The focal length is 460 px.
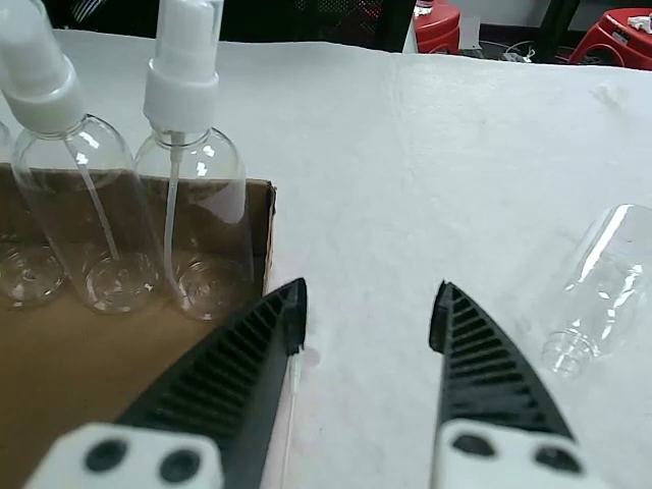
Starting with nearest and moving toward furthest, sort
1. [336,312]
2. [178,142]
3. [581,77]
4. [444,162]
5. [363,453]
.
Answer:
1. [178,142]
2. [363,453]
3. [336,312]
4. [444,162]
5. [581,77]

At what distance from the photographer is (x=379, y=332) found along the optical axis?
24.0 cm

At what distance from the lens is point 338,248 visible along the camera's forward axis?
279 millimetres

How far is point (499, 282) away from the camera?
27.2 centimetres

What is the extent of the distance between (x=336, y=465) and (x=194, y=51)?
16.5 cm

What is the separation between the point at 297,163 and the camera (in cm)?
33.4

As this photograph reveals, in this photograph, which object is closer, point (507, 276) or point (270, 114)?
point (507, 276)

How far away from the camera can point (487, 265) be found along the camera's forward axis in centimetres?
28.1

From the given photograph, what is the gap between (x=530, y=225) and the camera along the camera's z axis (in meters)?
0.31

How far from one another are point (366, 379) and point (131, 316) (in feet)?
0.40

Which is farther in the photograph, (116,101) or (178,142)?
(116,101)

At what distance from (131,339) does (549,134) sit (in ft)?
1.18

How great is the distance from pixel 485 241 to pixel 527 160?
11.1cm

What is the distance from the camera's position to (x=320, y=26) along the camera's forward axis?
0.56 m

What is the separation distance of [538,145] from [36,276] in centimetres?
36.8

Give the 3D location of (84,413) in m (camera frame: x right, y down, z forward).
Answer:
(-0.107, 0.072, 0.197)

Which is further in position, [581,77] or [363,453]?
[581,77]

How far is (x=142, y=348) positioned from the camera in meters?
0.22

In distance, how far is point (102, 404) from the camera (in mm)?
200

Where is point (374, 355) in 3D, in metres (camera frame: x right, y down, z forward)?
(0.020, 0.055, 0.230)

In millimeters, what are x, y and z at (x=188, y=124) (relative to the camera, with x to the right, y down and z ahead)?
(-45, -38, 144)

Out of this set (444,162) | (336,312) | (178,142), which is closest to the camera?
(178,142)

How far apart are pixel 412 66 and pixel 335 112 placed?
0.12 metres
